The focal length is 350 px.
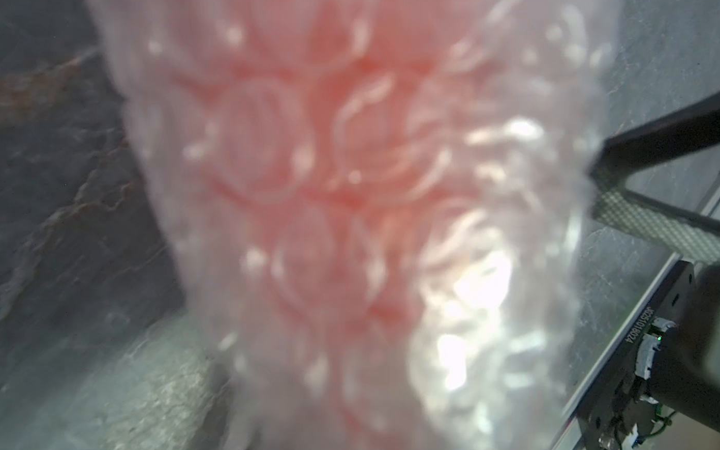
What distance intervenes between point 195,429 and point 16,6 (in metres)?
0.14

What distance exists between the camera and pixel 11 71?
9.3 cm

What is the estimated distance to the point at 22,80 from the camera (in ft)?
0.31

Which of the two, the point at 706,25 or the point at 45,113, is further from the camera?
the point at 706,25

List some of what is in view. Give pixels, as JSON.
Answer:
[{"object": "black base block", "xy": [665, 299]}]

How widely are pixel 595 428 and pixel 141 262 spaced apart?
0.34 m

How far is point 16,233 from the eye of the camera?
100 mm

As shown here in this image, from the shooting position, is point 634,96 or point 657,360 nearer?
point 634,96

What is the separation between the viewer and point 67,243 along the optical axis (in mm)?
107

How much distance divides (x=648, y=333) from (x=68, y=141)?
415mm

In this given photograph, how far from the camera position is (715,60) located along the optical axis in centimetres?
33.0

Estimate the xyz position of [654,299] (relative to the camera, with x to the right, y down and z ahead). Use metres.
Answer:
(0.269, 0.063, 0.322)

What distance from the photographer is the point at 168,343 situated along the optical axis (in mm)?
125

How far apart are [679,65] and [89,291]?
0.43 m

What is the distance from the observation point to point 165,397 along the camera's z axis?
0.419 feet

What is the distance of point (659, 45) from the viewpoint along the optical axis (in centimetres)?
26.8

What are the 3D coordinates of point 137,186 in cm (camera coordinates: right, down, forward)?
(-7.2, -1.2, 11.2)
